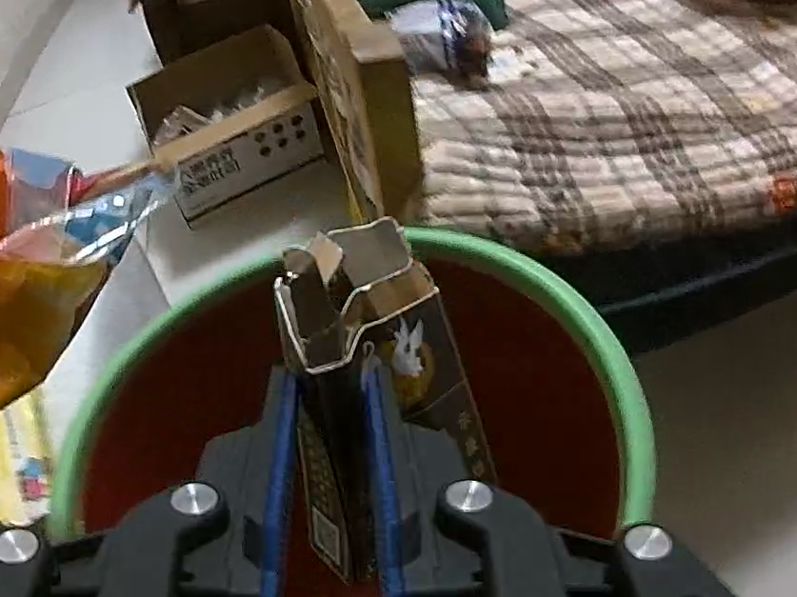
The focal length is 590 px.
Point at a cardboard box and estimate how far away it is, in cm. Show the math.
Location: (252, 146)
Opposite edges: (198, 50), (264, 182)
Size in the image = √((264 − 198)² + (182 − 50)²) = 148 px
Real size ≈ 27.9 cm
Distance from the camera = focal length × real size ÷ size in the image = 590 × 27.9 ÷ 148 = 111.2 cm
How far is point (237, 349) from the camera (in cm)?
31.2
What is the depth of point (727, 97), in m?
0.423
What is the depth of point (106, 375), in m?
0.262
